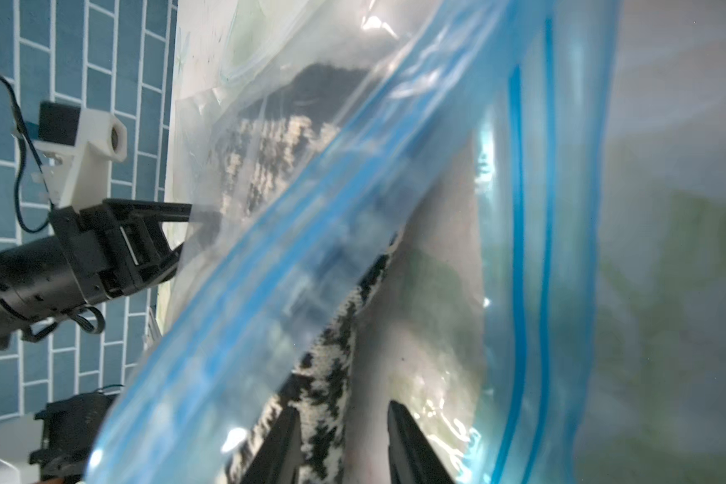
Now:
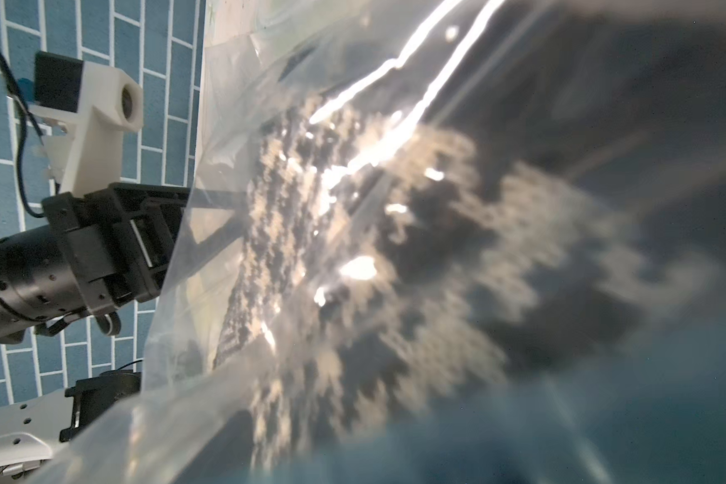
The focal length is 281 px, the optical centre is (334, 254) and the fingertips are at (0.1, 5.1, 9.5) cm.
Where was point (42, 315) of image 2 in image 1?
[36, 315]
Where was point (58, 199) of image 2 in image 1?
[63, 211]
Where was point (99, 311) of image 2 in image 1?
[93, 301]
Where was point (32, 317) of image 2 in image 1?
[27, 316]
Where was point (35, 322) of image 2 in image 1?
[28, 322]
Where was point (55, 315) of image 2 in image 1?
[47, 315]
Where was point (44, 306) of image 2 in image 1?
[39, 305]
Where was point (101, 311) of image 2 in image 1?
[95, 301]
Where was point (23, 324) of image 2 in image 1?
[18, 325]
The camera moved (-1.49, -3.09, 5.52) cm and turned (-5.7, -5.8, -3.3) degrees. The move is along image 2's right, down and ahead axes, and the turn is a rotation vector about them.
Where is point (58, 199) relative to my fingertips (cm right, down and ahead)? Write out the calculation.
Same point in image 1: (63, 211)
Lens distortion: small
Without the rotation = (63, 211) rotated by (5.7, 5.8, 3.3) degrees = (112, 173)
Shift in x = 112 − 58 = 54 px
Pixels from centre = 112 − 334 = -222 px
Depth = (focal length × move right − pixels from centre × move ahead) ÷ shift = (281 × (-1.49) − (-222) × 5.52) ÷ 54 = (-418.69 − (-1225.44)) ÷ 54 = 806.75 ÷ 54 = 14.9 cm
Right of the camera ≈ -14.7 cm
Down from the camera ≈ -2.7 cm
Offset = (right, down, depth) − fingertips = (-14.7, -2.7, 14.9) − (0.1, 5.1, 9.5) = (-14.8, -7.8, 5.4) cm
Between the fingers? no
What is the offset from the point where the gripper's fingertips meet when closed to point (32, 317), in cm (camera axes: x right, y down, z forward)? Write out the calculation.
Same point in image 1: (27, 316)
Lens distortion: small
Without the rotation = (27, 316) rotated by (5.7, 5.8, 3.3) degrees = (85, 268)
Shift in x = 85 − 32 = 53 px
Pixels from centre = 85 − 334 = -249 px
Depth = (focal length × move right − pixels from centre × move ahead) ÷ shift = (281 × (-1.49) − (-249) × 5.52) ÷ 53 = (-418.69 − (-1374.48)) ÷ 53 = 955.79 ÷ 53 = 18.0 cm
Right of the camera ≈ -19.5 cm
Down from the camera ≈ 3.7 cm
Offset = (right, down, depth) − fingertips = (-19.5, 3.7, 18.0) − (0.1, 5.1, 9.5) = (-19.6, -1.4, 8.5) cm
Between the fingers? no
